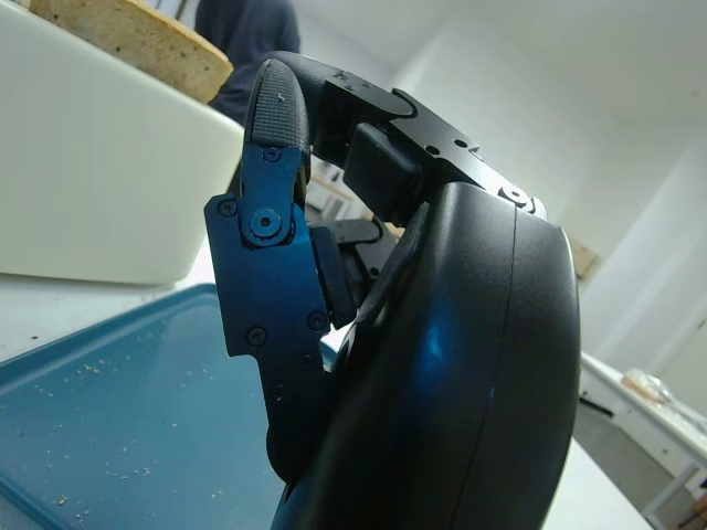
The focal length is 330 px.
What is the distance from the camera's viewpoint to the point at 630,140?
3.289 meters

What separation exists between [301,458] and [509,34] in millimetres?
3886

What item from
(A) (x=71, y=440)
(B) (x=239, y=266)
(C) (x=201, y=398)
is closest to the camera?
(B) (x=239, y=266)

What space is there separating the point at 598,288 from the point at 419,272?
4.065 meters

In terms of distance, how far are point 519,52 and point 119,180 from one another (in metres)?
3.817

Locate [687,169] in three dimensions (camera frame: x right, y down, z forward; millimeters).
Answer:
(3123, -835, 2938)

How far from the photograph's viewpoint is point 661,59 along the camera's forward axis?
2430 millimetres

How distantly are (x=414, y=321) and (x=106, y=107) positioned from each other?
0.246 m

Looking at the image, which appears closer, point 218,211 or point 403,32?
point 218,211

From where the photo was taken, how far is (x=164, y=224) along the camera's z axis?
0.274 metres

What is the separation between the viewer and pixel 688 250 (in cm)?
307.8

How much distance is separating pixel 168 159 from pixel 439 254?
25.3 centimetres

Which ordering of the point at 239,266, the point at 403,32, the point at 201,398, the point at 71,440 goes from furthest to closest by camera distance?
1. the point at 403,32
2. the point at 201,398
3. the point at 71,440
4. the point at 239,266

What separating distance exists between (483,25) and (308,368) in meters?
3.860

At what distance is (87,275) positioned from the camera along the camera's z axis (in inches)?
9.88

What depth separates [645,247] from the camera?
10.272 ft

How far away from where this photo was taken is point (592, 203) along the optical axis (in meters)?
3.405

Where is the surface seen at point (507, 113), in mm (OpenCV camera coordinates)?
(1571, -1425, 3196)

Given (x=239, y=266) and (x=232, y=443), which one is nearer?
(x=239, y=266)

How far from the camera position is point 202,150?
0.266 meters

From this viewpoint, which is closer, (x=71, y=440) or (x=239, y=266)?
(x=239, y=266)

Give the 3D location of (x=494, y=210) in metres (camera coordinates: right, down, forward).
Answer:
(0.032, -0.011, 0.072)

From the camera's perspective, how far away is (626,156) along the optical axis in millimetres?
3275
